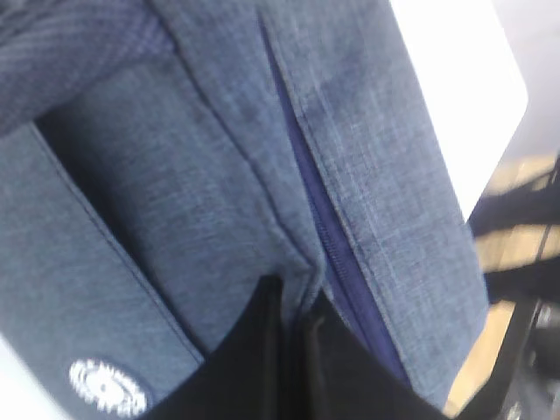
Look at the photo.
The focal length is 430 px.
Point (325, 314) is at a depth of 95 millimetres.
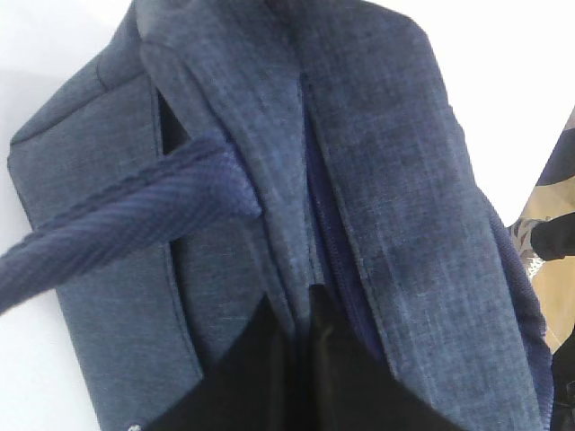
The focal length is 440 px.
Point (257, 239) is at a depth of 99 millimetres.
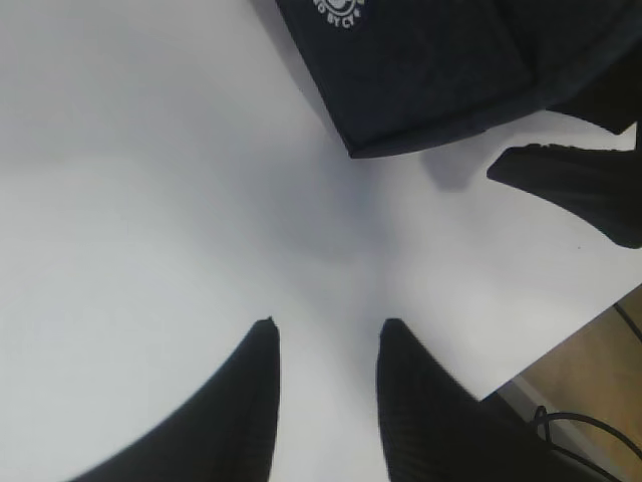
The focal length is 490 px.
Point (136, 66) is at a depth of 236 millimetres.
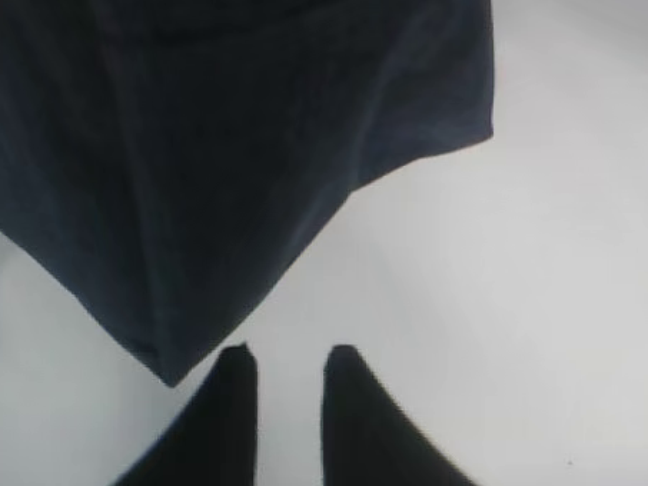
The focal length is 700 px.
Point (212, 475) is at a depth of 80 millimetres.
